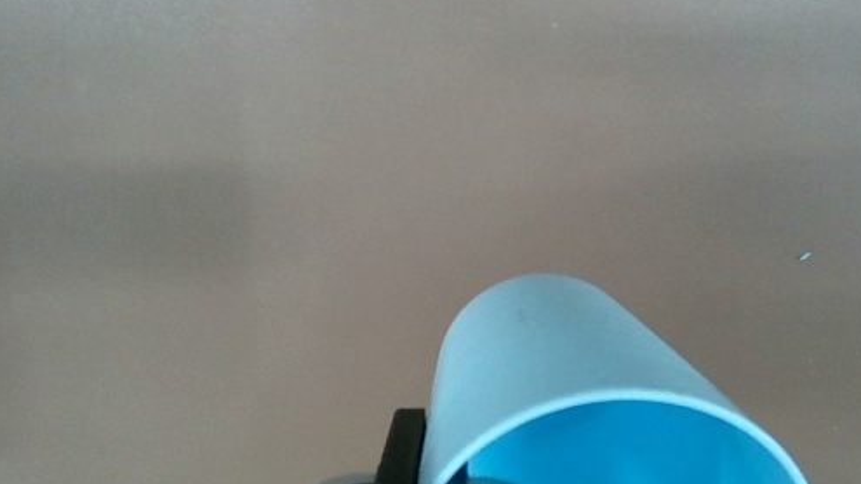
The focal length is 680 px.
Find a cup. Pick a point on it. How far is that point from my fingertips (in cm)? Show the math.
Where the fingertips would meet: at (429, 473), depth: about 16.4 cm
Cup: at (560, 401), depth: about 11.3 cm
Forward = object depth - fingertip depth = 11.3 - 16.4 = -5.1 cm
Right of the fingertips: about 2.5 cm
Down from the fingertips: about -3.2 cm
Straight-line distance = sqrt(forward^2 + right^2 + down^2) = sqrt((-5.1)^2 + 2.5^2 + (-3.2)^2) = 6.5 cm
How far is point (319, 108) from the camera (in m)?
0.426
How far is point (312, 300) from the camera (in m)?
0.470
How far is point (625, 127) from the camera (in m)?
0.443
